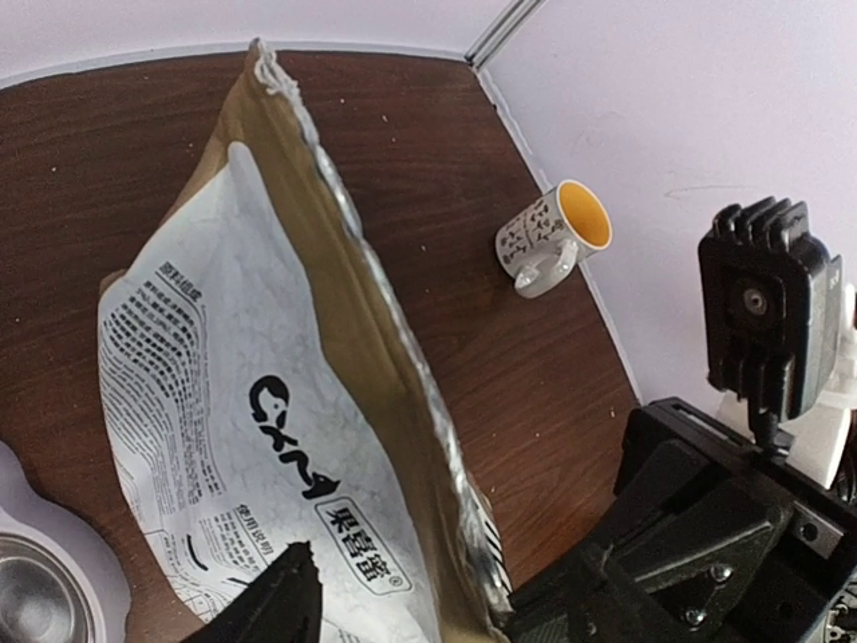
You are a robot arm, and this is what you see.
Q1. Which way should the end effector shift to line up with the white mug, left or right?
A1. right

